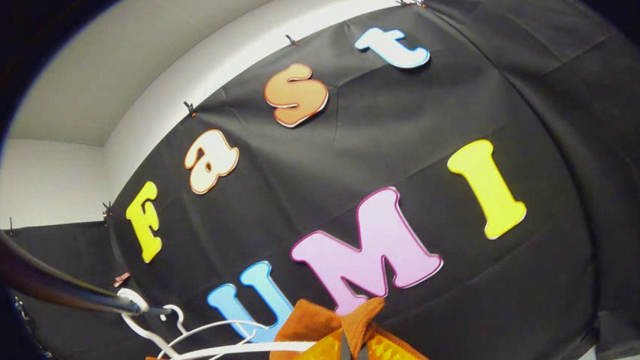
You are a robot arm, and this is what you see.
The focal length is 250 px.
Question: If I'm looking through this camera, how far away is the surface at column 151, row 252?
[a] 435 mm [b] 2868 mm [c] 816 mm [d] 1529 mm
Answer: c

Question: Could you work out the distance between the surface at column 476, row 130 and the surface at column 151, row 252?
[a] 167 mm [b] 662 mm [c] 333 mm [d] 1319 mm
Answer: d

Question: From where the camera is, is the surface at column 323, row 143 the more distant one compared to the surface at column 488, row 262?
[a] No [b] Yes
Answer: b

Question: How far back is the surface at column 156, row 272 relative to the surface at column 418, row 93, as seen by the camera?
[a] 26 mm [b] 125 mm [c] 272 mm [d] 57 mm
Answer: b

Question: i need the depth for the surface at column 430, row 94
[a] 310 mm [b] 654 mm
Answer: b

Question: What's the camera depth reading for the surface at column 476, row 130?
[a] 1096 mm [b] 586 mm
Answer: b

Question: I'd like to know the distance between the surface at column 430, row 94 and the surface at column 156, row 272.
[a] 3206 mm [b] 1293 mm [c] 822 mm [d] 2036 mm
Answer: b

